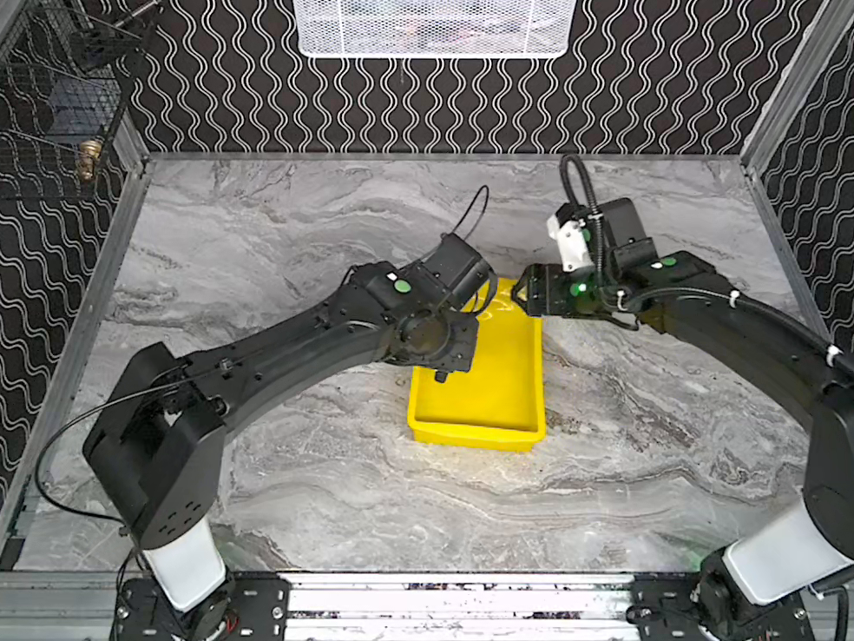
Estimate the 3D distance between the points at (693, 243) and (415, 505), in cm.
64.0
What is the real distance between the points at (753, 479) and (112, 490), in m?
0.790
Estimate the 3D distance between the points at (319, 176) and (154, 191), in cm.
30.5
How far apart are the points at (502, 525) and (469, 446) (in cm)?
10.5
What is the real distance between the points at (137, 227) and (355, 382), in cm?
49.2
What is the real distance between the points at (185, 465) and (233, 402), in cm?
5.1
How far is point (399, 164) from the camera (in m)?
1.215
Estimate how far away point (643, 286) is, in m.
0.642
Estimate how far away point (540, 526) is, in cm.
82.6
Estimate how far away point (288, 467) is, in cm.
87.4
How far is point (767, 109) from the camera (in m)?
1.172
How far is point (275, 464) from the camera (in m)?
0.877
